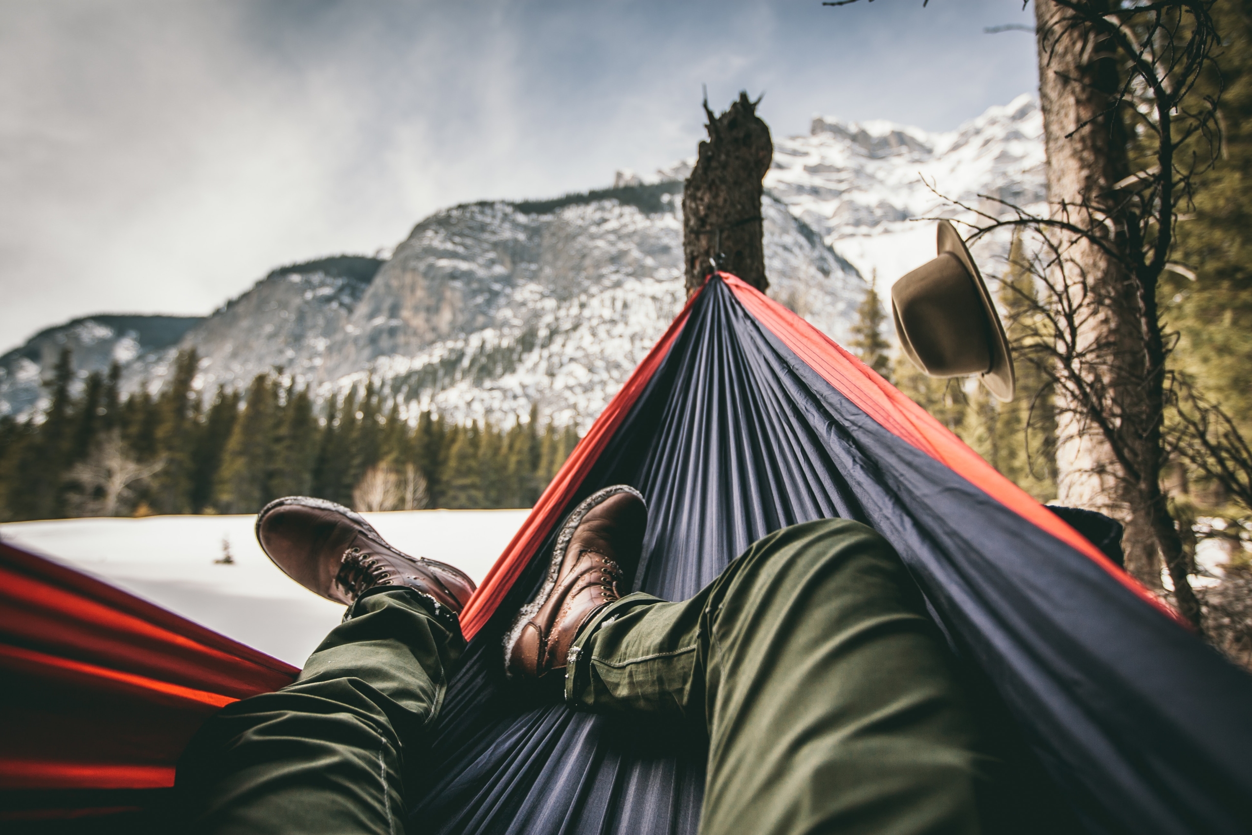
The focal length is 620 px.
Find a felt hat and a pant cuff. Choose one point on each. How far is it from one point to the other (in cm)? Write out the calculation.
Felt hat: pixel (951, 318), depth: about 95.3 cm
Pant cuff: pixel (585, 635), depth: about 85.6 cm
Gap in the image plane: about 71.7 cm
Depth gap = 95.3 - 85.6 = 9.7 cm
Straight-line distance = sqrt(gap in the image plane^2 + depth gap^2) = sqrt(71.7^2 + 9.7^2) = 72.4 cm
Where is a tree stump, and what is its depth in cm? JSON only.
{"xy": [727, 198], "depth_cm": 178.2}
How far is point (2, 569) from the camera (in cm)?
55.5
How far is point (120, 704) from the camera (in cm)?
60.8
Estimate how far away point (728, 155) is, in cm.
181.7
